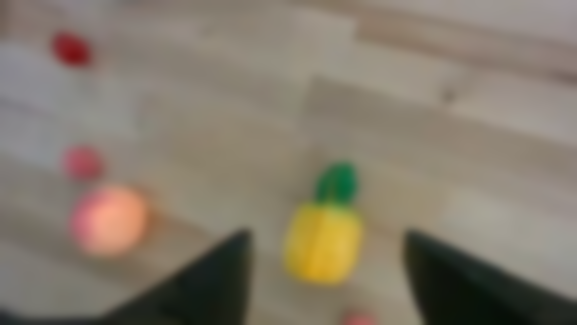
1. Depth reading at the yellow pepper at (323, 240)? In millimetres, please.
206 mm.
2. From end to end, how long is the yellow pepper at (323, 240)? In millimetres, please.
79 mm.
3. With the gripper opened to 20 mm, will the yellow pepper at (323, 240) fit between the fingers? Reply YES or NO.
NO.
